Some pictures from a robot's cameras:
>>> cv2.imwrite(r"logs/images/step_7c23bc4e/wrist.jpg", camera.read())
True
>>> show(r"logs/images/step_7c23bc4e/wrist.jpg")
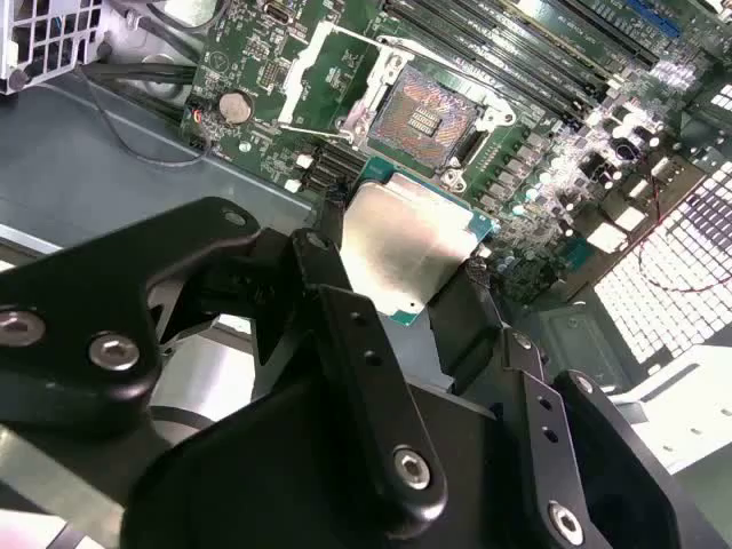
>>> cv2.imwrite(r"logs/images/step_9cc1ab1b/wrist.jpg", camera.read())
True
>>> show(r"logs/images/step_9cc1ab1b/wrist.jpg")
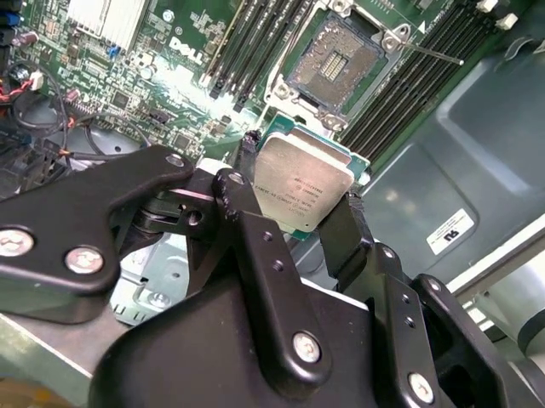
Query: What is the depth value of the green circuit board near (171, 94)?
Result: Somewhere near 272 millimetres.
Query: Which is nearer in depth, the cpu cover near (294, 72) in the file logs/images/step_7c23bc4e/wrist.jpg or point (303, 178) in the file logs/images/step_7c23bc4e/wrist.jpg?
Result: The cpu cover near (294, 72) in the file logs/images/step_7c23bc4e/wrist.jpg is the nearer one.
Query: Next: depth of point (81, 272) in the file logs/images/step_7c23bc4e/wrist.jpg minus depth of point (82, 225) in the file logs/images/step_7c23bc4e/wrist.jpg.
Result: -137 millimetres, approximately.
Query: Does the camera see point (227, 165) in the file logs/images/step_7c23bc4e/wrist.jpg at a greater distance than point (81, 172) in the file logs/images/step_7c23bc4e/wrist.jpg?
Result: yep
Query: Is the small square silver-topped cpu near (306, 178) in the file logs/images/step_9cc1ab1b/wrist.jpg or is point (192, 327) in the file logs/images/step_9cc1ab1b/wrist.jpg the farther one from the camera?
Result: The small square silver-topped cpu near (306, 178) in the file logs/images/step_9cc1ab1b/wrist.jpg is deeper.
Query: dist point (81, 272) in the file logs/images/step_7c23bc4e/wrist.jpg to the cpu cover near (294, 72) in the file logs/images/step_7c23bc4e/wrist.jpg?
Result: Close to 192 millimetres.
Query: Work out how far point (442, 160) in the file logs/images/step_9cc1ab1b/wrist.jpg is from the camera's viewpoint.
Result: 242 millimetres or so.
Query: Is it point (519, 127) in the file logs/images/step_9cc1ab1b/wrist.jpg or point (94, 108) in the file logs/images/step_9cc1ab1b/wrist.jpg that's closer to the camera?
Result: The closer one is point (519, 127) in the file logs/images/step_9cc1ab1b/wrist.jpg.
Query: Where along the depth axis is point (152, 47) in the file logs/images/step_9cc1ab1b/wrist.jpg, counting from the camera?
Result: Its depth is about 251 millimetres.
